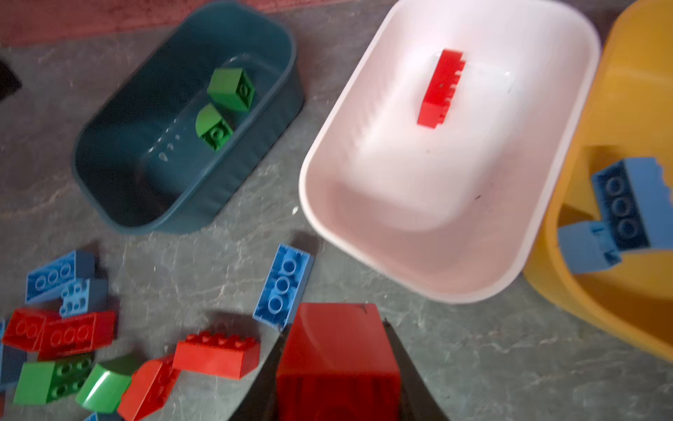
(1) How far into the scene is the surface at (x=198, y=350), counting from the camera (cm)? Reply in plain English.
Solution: The z-distance from the camera to the surface at (x=198, y=350) is 20.1 cm.
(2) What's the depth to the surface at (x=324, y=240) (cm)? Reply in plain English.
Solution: From where the picture was taken, the surface at (x=324, y=240) is about 23.9 cm away.
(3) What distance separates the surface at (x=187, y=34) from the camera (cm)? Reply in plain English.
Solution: The distance between the lens and the surface at (x=187, y=34) is 27.7 cm.
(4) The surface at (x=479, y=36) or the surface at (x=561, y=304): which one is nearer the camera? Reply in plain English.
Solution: Checking the surface at (x=479, y=36) against the surface at (x=561, y=304), the one with less depth is the surface at (x=561, y=304).
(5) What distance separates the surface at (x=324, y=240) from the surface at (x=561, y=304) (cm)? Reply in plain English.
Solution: As the crow flies, the surface at (x=324, y=240) to the surface at (x=561, y=304) is 19.1 cm.
